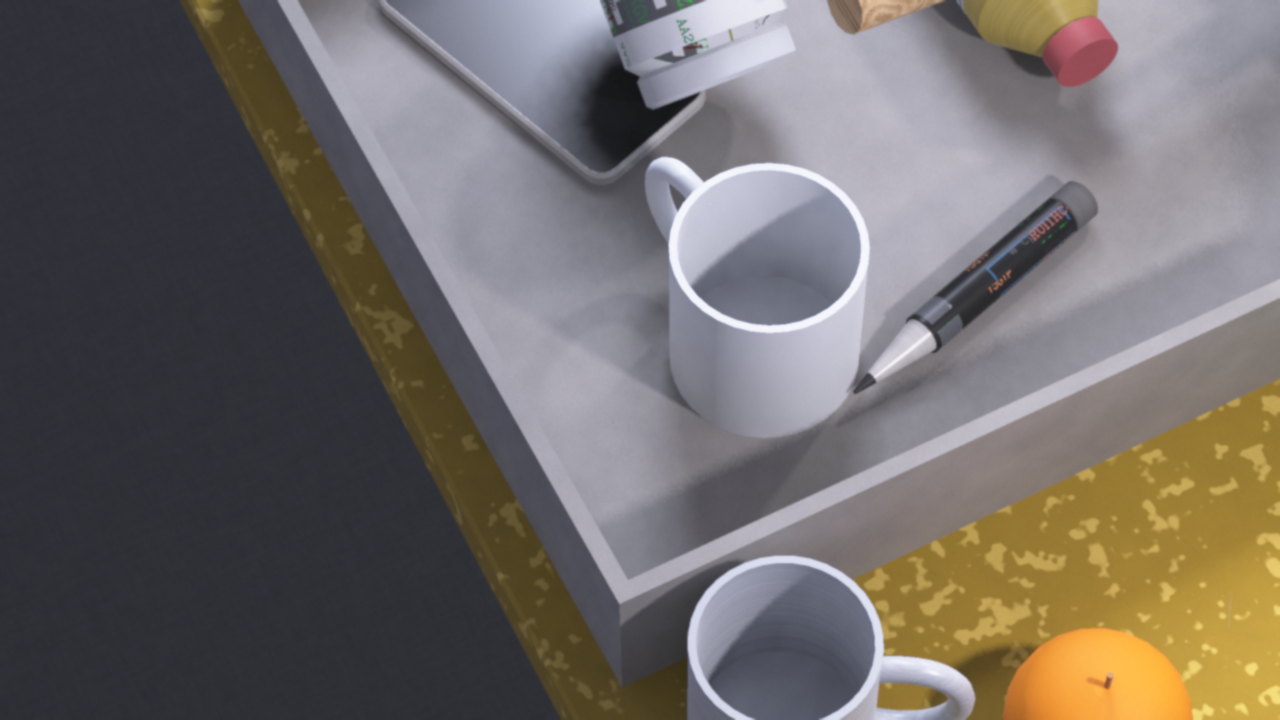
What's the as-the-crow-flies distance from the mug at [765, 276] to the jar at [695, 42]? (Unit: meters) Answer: 0.10
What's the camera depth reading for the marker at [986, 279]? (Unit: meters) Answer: 1.37
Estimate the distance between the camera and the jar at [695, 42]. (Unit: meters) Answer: 1.36
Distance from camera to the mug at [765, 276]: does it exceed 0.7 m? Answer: yes
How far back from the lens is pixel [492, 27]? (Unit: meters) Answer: 1.45
